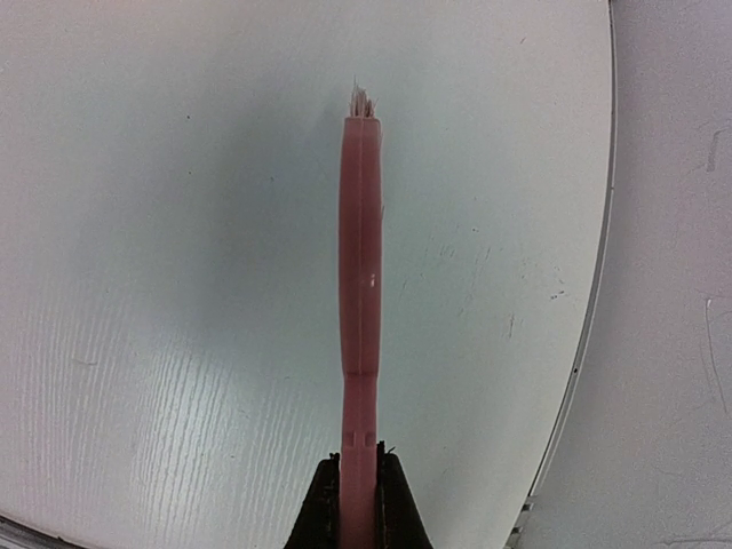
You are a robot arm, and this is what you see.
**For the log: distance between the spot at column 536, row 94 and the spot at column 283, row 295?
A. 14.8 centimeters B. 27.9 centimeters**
B.

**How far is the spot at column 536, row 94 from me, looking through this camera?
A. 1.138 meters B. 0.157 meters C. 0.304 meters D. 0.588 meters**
C.

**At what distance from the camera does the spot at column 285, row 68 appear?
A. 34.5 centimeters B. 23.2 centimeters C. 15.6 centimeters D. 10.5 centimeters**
B.

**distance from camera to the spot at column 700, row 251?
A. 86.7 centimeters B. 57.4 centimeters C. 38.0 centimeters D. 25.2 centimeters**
D.

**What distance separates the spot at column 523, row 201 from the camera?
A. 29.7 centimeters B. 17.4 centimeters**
A.

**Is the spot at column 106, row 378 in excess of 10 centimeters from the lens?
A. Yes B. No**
A.

